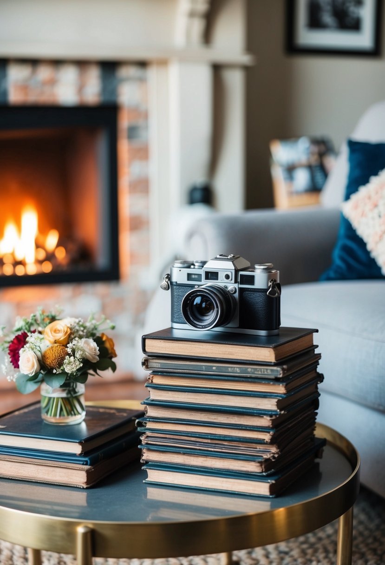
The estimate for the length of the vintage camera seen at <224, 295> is 0.15 metres.
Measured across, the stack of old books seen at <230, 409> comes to 0.22 metres.
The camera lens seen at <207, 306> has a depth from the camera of 1.36 metres.
